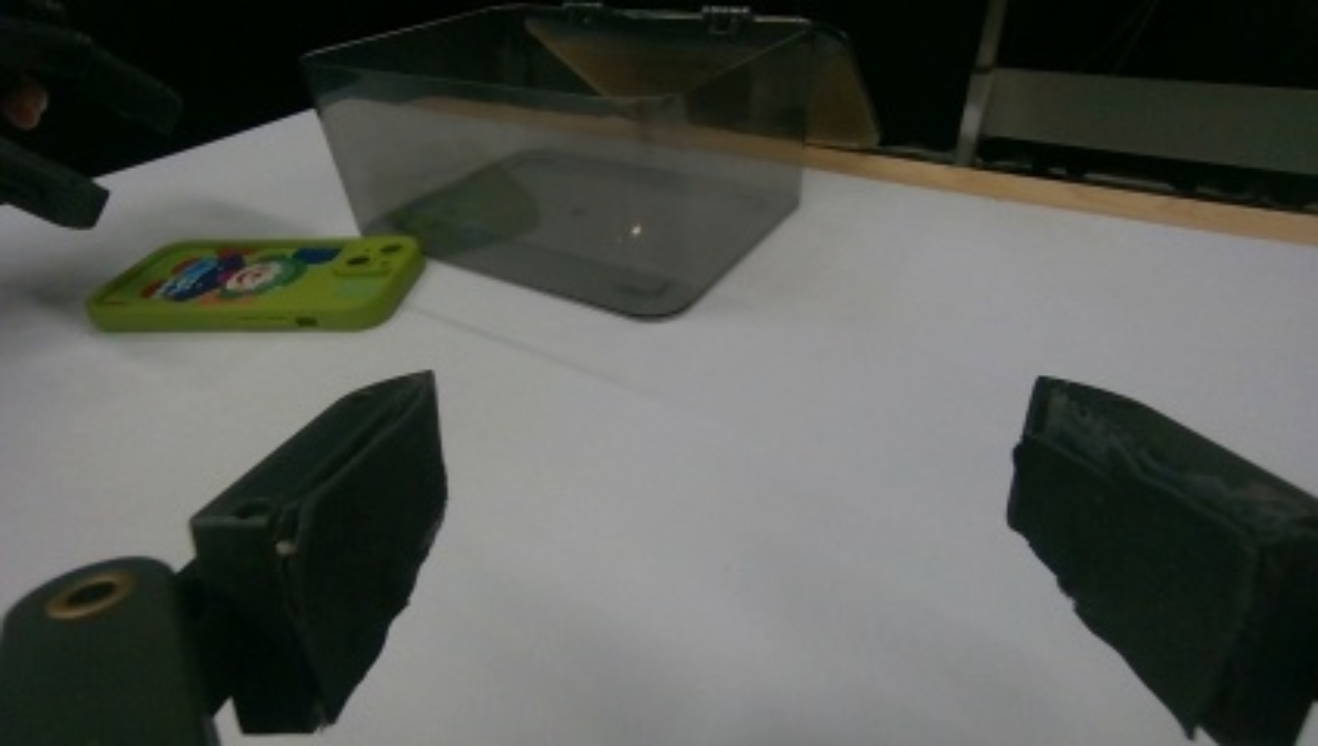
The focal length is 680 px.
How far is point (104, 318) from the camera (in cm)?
32.4
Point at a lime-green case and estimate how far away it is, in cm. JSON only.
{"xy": [244, 284], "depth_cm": 33.8}
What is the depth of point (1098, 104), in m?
1.445
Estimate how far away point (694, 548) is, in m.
0.205
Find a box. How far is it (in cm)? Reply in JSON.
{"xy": [570, 138], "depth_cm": 27.3}
